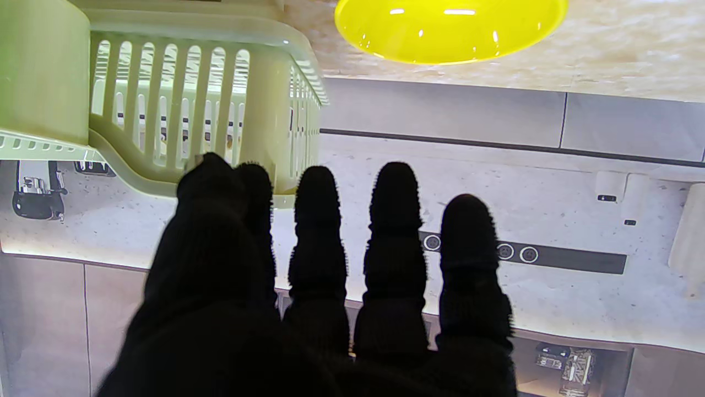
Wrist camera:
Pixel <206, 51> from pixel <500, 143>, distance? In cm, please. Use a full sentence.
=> The direct distance between pixel <206, 51> and pixel <500, 143> works out to 46.1 cm.
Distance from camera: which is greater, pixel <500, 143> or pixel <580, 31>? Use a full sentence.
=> Of pixel <500, 143> and pixel <580, 31>, the one farther from the camera is pixel <500, 143>.
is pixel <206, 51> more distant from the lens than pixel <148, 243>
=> No.
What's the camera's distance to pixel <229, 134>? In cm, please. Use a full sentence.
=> The distance from the camera to pixel <229, 134> comes out to 24.1 cm.
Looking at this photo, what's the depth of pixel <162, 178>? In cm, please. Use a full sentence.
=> Looking through the camera, pixel <162, 178> is about 24.9 cm away.
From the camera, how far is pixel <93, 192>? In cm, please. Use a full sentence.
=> Relative to the camera, pixel <93, 192> sits at a depth of 63.4 cm.
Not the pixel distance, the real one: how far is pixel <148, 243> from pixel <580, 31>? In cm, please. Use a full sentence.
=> Taking depth into account, pixel <148, 243> and pixel <580, 31> are 76.8 cm apart.
